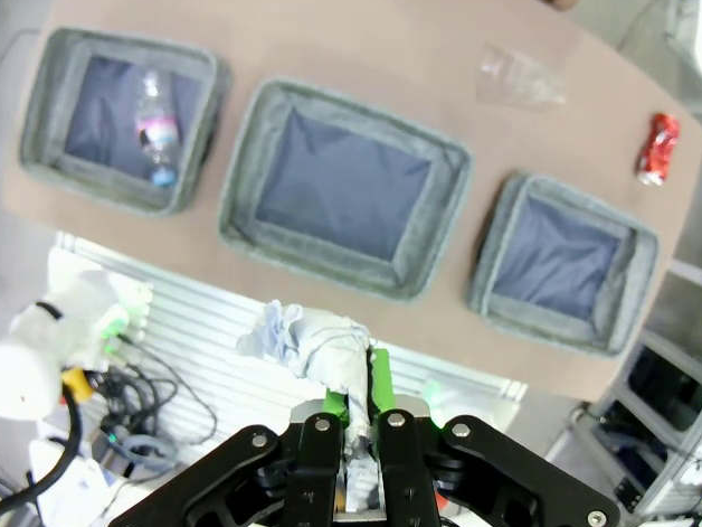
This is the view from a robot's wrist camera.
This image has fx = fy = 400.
Looking at this photo, what's the depth of the crumpled white paper wad near (307, 336)? Use a full sentence.
The depth of the crumpled white paper wad near (307, 336) is 14.0 cm.
Looking at this photo, what's the depth of the surface at (167, 435)? Use a full sentence.
The depth of the surface at (167, 435) is 82.0 cm.
Looking at this photo, what's the depth of the surface at (375, 173)? Use a full sentence.
The depth of the surface at (375, 173) is 55.7 cm.
